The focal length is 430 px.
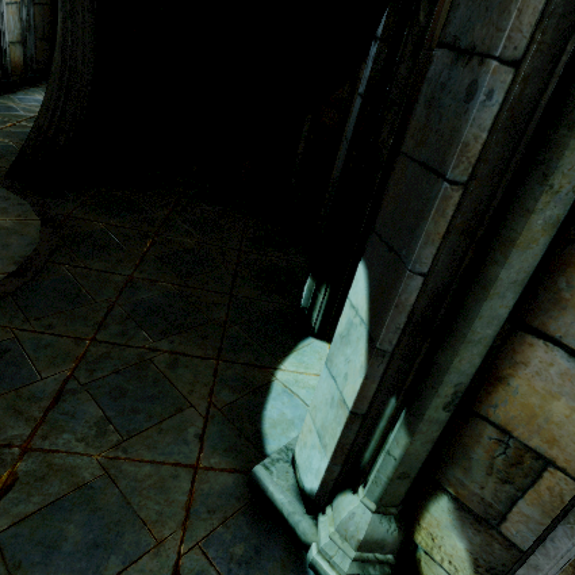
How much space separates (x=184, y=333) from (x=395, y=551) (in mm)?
2217

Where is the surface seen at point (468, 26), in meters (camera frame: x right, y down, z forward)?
(0.59, -0.84, 1.32)

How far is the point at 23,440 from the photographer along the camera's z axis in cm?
258

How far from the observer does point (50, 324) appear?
134 inches

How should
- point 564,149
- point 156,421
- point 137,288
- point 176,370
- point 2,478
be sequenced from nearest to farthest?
point 564,149, point 2,478, point 156,421, point 176,370, point 137,288

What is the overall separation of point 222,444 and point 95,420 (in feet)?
2.60

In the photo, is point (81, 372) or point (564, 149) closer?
point (564, 149)

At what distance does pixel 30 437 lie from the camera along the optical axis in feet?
8.55

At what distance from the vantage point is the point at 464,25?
4.38ft

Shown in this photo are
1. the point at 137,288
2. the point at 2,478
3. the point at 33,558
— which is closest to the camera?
the point at 33,558

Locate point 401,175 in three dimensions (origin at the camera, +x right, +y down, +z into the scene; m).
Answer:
(0.45, -0.44, 1.65)

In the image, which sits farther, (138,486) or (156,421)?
(156,421)

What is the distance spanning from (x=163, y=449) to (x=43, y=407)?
2.56 ft

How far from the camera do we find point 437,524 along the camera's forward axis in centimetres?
205

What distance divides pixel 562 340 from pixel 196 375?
247cm

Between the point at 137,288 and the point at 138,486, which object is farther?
the point at 137,288

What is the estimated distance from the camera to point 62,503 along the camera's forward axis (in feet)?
7.67

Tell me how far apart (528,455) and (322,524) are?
1161mm

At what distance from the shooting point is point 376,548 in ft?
6.99

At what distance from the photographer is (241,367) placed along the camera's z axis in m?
3.44

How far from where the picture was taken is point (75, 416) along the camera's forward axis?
278 centimetres

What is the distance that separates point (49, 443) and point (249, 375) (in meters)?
1.34

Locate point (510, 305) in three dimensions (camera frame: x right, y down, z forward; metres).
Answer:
(0.79, 0.06, 1.49)
